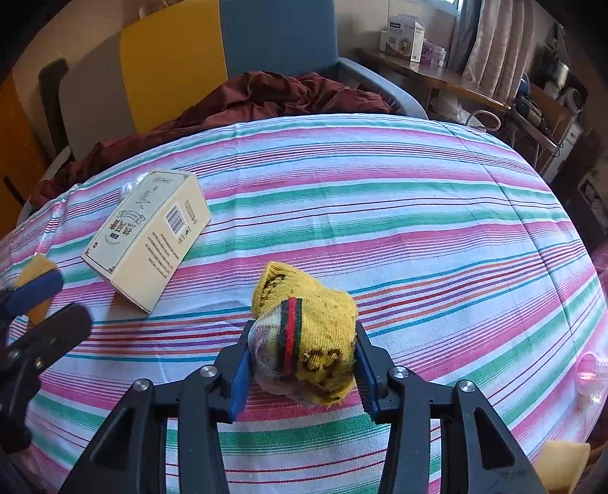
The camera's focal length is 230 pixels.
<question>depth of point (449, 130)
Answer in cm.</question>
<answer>The scene depth at point (449, 130) is 29 cm.</answer>
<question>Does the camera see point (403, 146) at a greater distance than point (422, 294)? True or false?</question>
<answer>True</answer>
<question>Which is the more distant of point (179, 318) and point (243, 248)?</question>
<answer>Comparing how far point (179, 318) and point (243, 248) are from the camera, the farther is point (243, 248).</answer>
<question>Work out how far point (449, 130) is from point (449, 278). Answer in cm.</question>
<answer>The straight-line distance between point (449, 130) and point (449, 278) is 30 cm.</answer>
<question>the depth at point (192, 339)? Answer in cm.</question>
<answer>Point (192, 339) appears at a camera distance of 14 cm.</answer>
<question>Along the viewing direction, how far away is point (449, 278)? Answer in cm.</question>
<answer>The scene depth at point (449, 278) is 16 cm.</answer>
